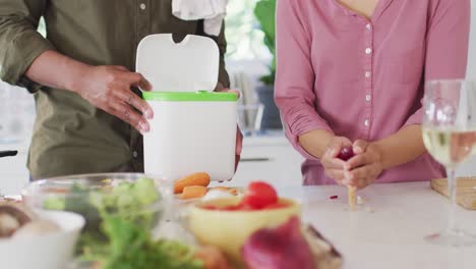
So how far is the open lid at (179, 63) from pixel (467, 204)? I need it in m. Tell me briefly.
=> Close to 0.67 meters.
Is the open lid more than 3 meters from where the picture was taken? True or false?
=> false
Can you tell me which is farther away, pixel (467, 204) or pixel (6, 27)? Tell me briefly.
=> Pixel (6, 27) is further away.
